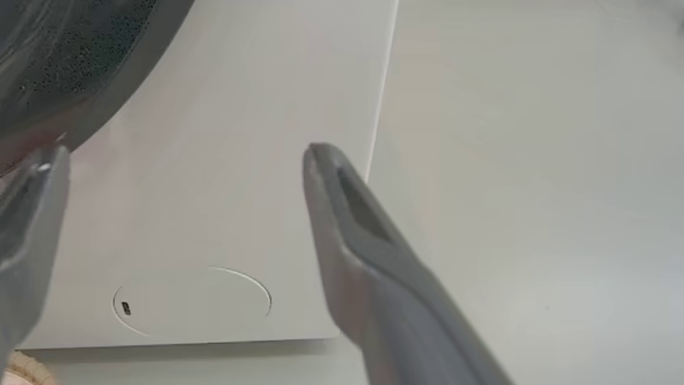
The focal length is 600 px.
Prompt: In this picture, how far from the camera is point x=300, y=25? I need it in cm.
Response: approx. 27.5 cm

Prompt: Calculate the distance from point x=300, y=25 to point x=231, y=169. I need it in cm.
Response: approx. 9.8 cm

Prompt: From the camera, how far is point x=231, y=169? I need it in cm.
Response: approx. 33.5 cm

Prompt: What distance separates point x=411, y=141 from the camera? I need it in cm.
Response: approx. 69.9 cm

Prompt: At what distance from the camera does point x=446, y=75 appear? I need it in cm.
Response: approx. 79.2 cm

